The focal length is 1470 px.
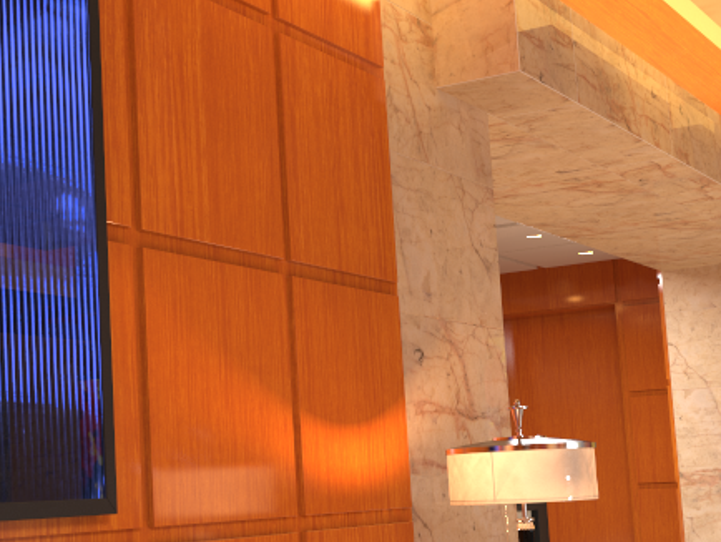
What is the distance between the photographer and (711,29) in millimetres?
10176

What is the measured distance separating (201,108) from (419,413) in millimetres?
1671

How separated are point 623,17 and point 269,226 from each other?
14.2 feet

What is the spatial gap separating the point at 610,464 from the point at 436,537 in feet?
27.4

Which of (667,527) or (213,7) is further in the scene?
(667,527)

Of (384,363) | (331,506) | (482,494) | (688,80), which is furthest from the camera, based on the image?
(688,80)

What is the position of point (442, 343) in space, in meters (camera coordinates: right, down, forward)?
(0.31, 0.28, 5.72)

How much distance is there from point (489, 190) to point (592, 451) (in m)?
2.02

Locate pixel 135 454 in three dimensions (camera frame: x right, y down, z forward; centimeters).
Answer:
(-59, 48, 382)

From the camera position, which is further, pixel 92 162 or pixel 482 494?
pixel 482 494

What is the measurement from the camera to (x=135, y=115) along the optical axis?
4.02 meters

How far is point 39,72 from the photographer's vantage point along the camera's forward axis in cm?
357

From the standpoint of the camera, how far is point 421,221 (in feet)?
18.6

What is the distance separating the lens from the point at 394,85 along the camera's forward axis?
18.4ft

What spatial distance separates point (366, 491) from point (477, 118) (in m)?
2.01

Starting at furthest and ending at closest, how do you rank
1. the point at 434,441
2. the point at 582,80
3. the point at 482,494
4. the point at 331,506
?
the point at 582,80
the point at 434,441
the point at 331,506
the point at 482,494

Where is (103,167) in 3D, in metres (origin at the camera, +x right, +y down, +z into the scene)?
(-0.66, -0.27, 3.75)

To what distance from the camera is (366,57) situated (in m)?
5.33

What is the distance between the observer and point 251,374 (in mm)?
4375

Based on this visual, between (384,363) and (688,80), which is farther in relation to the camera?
(688,80)

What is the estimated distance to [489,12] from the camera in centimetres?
589

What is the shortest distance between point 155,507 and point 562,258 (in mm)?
8638

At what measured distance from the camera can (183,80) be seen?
4243 millimetres
